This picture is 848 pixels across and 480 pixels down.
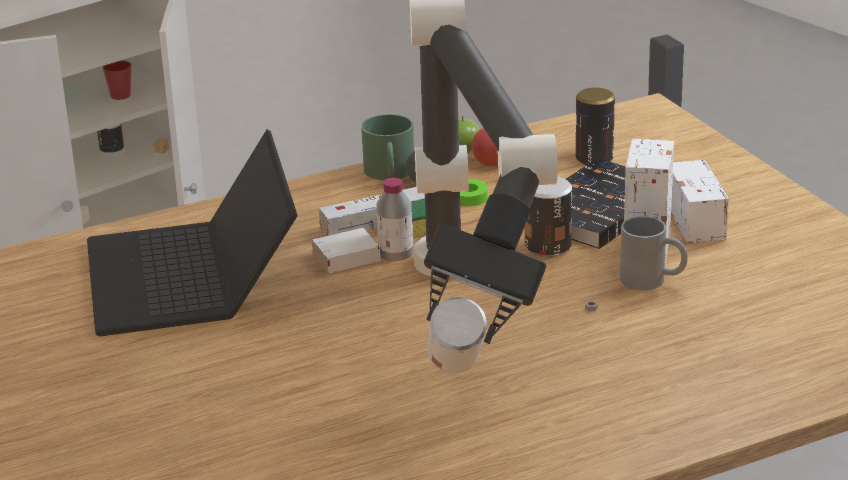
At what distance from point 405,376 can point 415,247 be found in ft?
1.040

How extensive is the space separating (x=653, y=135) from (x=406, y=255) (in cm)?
61.2

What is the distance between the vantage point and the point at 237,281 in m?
2.653

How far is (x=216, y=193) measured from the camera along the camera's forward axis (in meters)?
5.014

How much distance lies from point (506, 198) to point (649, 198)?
0.349m

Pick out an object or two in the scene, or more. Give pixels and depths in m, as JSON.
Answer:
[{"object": "laptop", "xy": [193, 256], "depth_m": 2.779}]

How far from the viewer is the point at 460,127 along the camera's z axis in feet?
10.089

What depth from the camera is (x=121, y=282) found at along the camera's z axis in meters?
2.715

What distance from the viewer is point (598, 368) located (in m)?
2.481

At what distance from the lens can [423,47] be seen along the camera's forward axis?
2551mm

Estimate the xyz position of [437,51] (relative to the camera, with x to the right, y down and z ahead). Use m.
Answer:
(0.019, -0.270, 2.523)

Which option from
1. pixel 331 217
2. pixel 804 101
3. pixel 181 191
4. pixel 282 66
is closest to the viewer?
pixel 331 217

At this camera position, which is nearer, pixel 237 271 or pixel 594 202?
pixel 237 271

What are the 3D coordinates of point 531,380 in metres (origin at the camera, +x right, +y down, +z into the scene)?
(0.150, 0.196, 2.459)

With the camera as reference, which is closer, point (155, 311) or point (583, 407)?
point (583, 407)

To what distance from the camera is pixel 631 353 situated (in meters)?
2.513

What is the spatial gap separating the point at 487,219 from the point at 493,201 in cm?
2.9

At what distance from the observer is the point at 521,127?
2.459 metres
